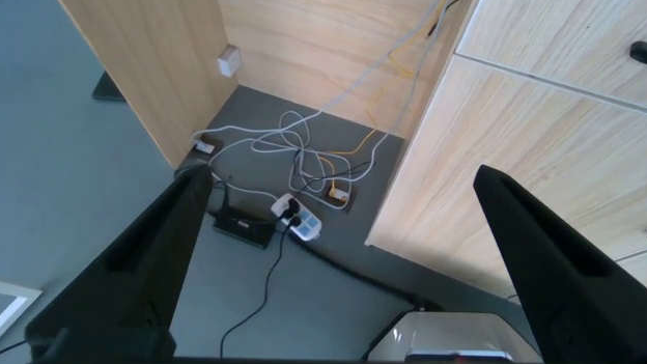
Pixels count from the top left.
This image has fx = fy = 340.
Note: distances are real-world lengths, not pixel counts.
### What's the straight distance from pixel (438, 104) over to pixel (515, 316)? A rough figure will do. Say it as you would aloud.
Eighty-two centimetres

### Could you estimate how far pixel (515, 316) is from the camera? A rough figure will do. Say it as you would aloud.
One hundred one centimetres

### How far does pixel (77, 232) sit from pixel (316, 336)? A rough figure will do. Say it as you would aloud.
Seventy-eight centimetres

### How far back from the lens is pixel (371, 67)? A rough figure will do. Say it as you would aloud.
One hundred six centimetres

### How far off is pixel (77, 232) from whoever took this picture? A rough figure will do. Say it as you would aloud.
One hundred five centimetres

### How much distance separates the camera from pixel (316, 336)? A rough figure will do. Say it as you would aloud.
Ninety-six centimetres

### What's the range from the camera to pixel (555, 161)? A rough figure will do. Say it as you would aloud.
Fifty-two centimetres

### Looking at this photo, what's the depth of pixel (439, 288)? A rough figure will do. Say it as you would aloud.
One hundred four centimetres

